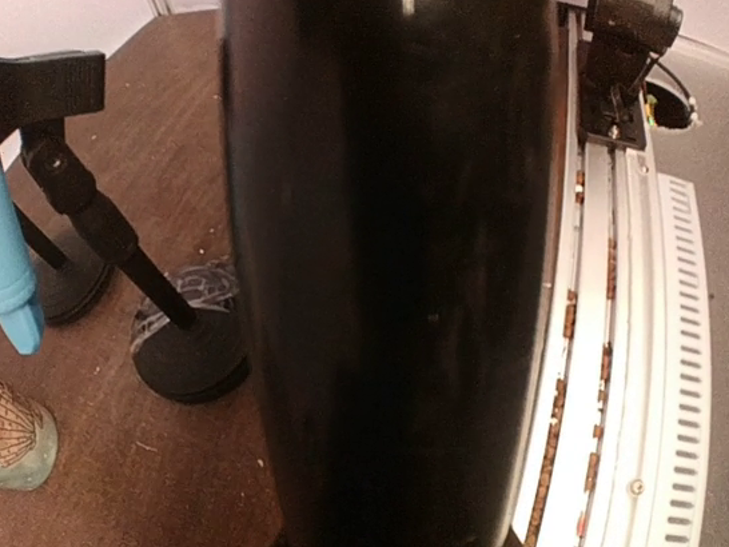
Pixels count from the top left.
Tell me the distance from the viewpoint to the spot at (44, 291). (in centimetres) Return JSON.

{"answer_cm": 34}

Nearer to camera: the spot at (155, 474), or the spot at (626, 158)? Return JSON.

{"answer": "spot at (155, 474)"}

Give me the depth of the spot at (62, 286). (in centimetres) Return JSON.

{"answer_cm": 34}

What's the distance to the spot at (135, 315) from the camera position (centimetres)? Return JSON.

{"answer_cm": 33}

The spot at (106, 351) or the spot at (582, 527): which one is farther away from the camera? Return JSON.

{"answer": "spot at (106, 351)"}

